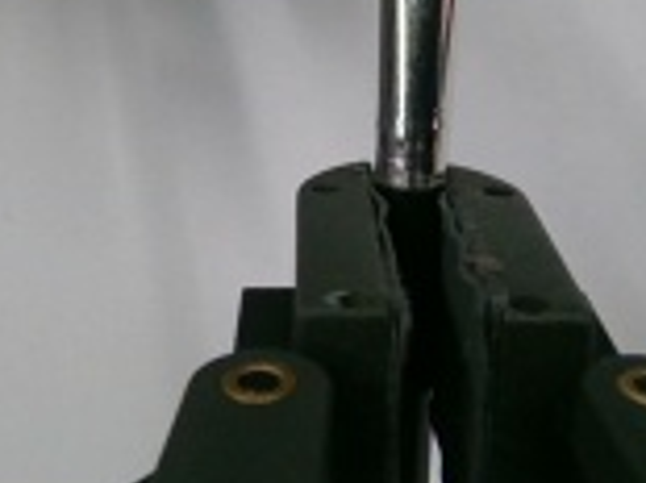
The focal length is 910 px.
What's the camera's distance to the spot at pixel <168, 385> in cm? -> 21.2 cm
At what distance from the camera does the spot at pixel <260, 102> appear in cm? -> 25.2 cm
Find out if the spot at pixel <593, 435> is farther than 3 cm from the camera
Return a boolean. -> true
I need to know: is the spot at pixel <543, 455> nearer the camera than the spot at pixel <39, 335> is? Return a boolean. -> true
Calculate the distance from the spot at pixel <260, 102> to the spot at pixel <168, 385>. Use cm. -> 8.4 cm
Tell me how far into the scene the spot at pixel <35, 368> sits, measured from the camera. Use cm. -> 22.0 cm
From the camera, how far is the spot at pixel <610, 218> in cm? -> 21.6 cm
